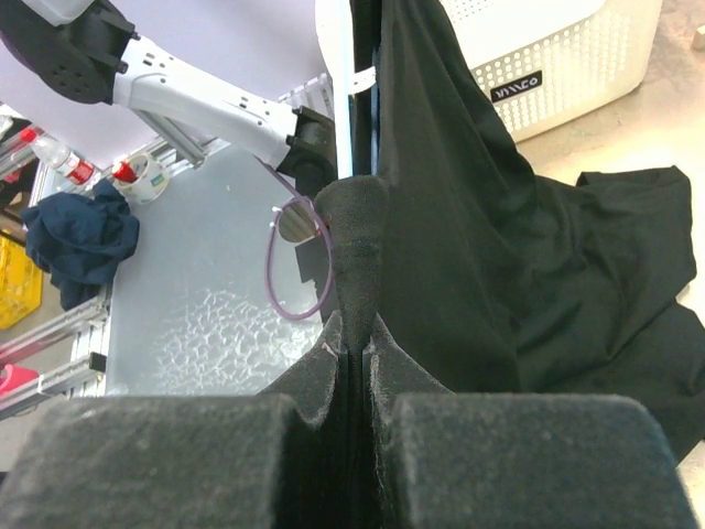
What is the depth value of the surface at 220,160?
Depth: 831 mm.
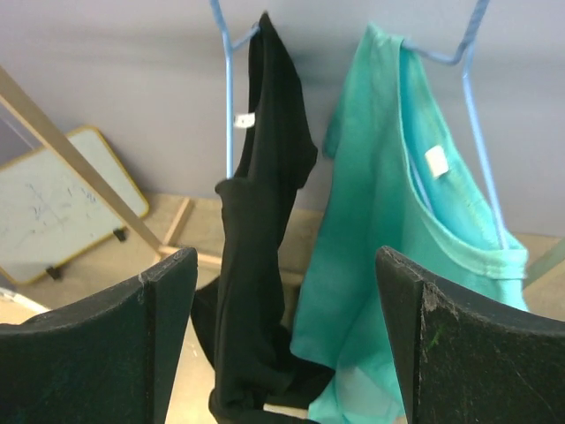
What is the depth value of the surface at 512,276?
Depth: 199 mm.
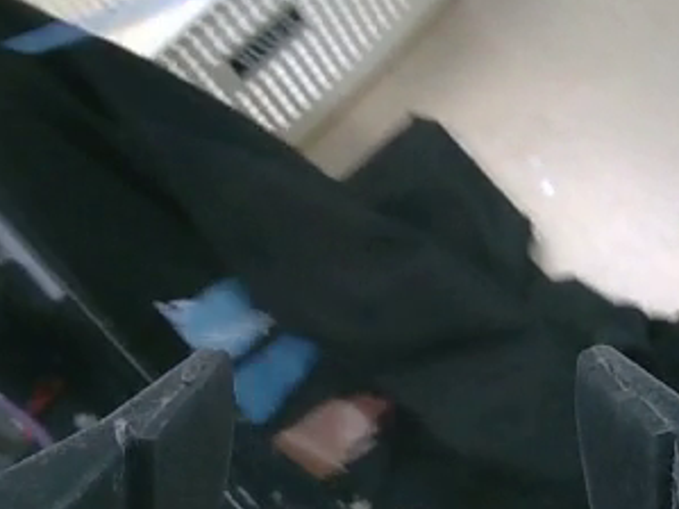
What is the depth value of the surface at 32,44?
Depth: 405 mm.
